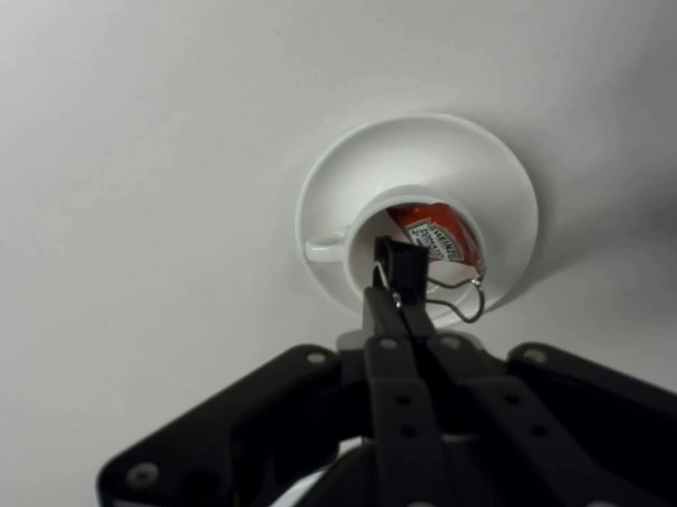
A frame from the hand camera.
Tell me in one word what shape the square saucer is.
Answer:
Round
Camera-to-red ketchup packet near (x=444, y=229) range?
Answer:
Depth: 225 millimeters.
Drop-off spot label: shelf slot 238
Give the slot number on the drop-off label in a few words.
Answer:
Slot 238
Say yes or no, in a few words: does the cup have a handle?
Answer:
Yes, it has one.
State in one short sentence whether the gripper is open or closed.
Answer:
The gripper is closed on a black binder clip.
